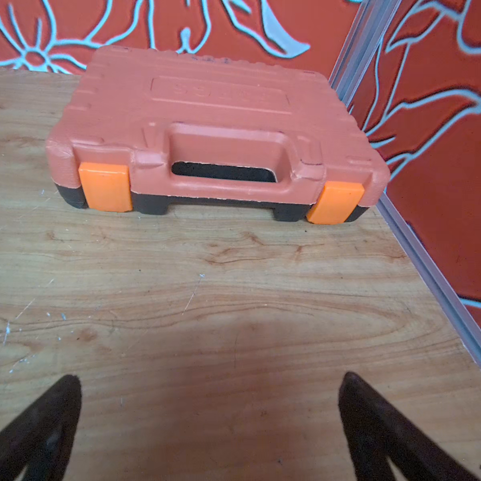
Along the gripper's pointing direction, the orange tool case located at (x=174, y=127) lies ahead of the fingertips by 17.4 cm.
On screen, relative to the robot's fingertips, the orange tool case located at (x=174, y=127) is higher.
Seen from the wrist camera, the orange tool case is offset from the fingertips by 3.2 cm left.
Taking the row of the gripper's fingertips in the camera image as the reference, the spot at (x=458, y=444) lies below it.
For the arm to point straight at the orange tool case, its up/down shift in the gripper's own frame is 6.2 cm up.
